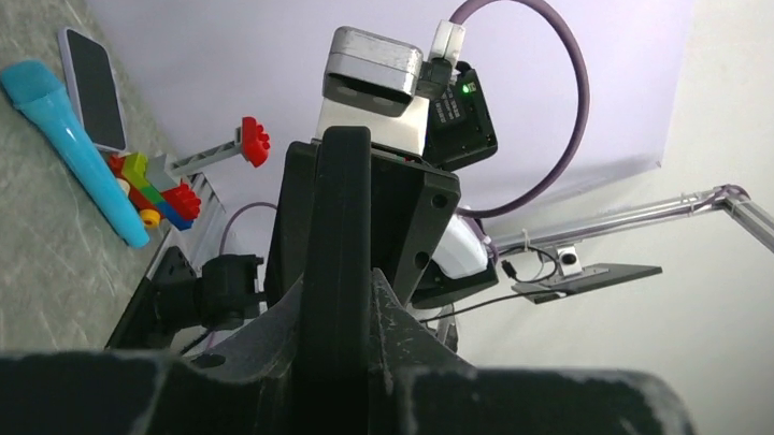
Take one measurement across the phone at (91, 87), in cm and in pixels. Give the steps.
True span ~ 15.3 cm
Endpoints: (81, 33), (104, 150)
Apparent span = sqrt((104 - 81)**2 + (150 - 33)**2) = 119 px
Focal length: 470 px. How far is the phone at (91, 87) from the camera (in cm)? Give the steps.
Distance = focal length * true span / apparent span = 470 * 15.3 / 119 = 60.4 cm
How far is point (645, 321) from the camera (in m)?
1.356
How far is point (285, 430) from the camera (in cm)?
6.9
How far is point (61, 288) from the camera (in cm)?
47.0
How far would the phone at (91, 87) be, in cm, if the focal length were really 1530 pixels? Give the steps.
Distance = focal length * true span / apparent span = 1530 * 15.3 / 119 = 196.7 cm
